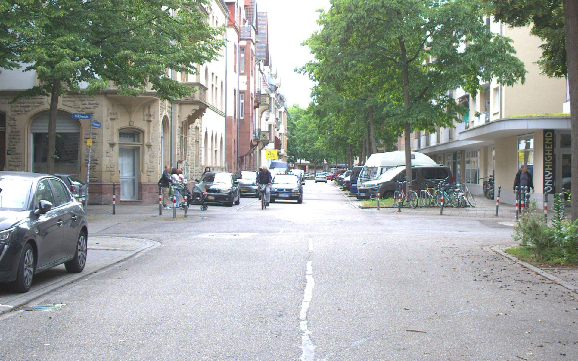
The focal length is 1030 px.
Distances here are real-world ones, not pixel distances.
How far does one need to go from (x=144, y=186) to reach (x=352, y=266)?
27.9 metres

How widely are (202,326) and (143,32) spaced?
80.3 feet

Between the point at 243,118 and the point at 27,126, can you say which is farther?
the point at 243,118

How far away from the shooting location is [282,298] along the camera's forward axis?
473 inches

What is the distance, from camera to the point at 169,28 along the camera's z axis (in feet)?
116

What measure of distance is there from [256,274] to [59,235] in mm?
2902

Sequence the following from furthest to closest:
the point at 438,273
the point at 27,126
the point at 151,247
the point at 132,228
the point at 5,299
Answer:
the point at 27,126 > the point at 132,228 > the point at 151,247 > the point at 438,273 > the point at 5,299

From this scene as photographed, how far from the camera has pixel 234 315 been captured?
35.2 feet

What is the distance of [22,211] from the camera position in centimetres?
1291

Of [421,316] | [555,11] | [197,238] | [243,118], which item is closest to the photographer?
[421,316]

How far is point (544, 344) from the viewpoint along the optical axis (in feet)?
29.6

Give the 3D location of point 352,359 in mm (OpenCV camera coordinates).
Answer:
(523, 1457, 8280)

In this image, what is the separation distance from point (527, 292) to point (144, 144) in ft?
102

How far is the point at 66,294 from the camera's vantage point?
501 inches

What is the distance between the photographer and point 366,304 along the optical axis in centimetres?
1149

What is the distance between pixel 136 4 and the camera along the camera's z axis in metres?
30.8

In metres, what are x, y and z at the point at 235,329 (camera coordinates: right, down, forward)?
(-0.48, 1.43, 9.74)

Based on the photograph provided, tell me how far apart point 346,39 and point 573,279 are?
28.5 metres

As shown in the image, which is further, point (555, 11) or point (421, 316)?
point (555, 11)

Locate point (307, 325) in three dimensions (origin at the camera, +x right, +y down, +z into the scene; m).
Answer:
(0.19, 1.43, 9.94)

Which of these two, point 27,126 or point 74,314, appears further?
point 27,126

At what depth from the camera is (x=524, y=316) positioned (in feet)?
34.8

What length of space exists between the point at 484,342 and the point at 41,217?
6436mm
